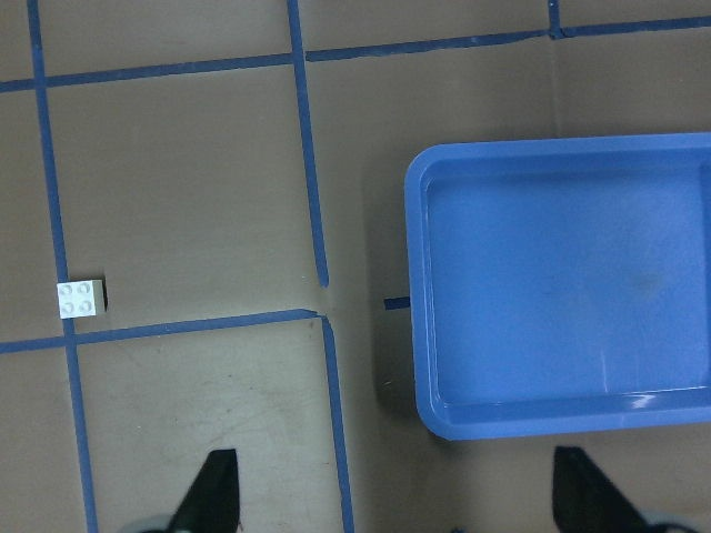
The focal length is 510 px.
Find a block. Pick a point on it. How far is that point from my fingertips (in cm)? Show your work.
Where the fingertips would meet: pixel (398, 452), depth ≈ 16.0 cm
Block: pixel (80, 297), depth ≈ 47.8 cm
Forward = object depth - fingertip depth = 47.8 - 16.0 = 31.8 cm
Right of the fingertips ≈ -27.3 cm
Down from the fingertips ≈ -2.9 cm
Total distance = √(forward² + right² + down²) = √(31.8² + (-27.3)² + (-2.9)²) = 42.0 cm
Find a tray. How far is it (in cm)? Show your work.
Pixel: (559, 250)
Edge pixels: (556, 139), (570, 431)
Span in pixels = √((570 - 556)² + (431 - 139)²) = 292 px
Physical span ≈ 26.3 cm
Distance = focal length · physical span / span in pixels = 510 · 26.3 / 292 = 45.9 cm
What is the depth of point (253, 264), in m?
0.486
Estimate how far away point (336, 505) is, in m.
0.490
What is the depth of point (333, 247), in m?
0.487
